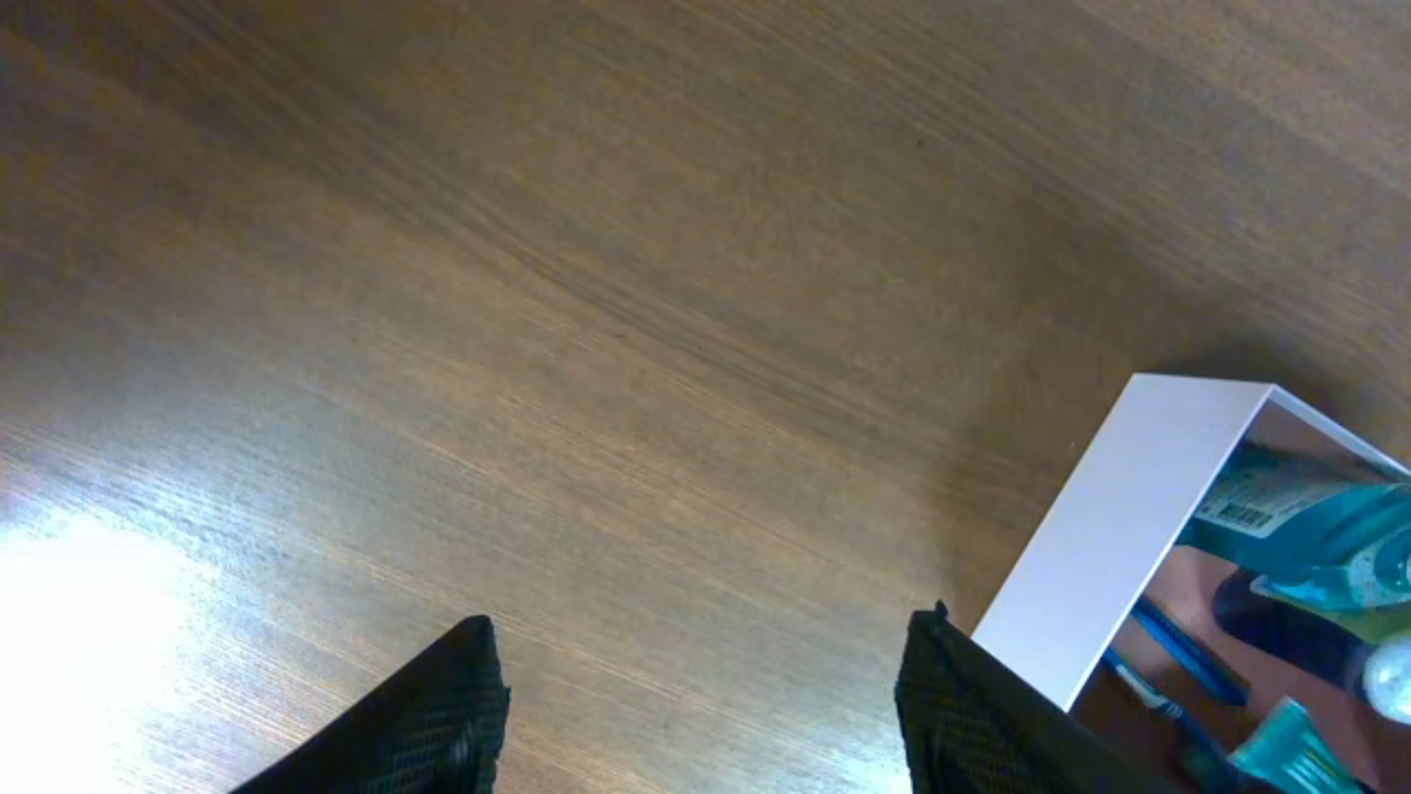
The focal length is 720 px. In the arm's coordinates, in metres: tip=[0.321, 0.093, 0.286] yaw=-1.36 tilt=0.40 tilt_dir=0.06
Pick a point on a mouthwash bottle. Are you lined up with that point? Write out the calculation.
Mouthwash bottle: at (1301, 521)
Where the gripper would land: (669, 428)
Gap right in the image ≈ 0.274 m
Gap up in the image ≈ -0.029 m
Image right, in the arm's axes = (cos(yaw), sin(yaw)) = (cos(-1.36), sin(-1.36)) = (0.209, -0.978)
Image up, in the arm's axes = (-sin(yaw), cos(yaw)) = (0.978, 0.209)
Move = gap right · image right + gap up · image up = 0.274 · (0.209, -0.978) + (-0.029) · (0.978, 0.209) = (0.029, -0.274) m
Target = tip + move = (0.321, 0.093) + (0.029, -0.274) = (0.350, -0.181) m
Length of the move = √(0.029² + (-0.274)²) = 0.276 m
Lined up (within 0.02 m)? 0.276 ≥ 0.02, so no
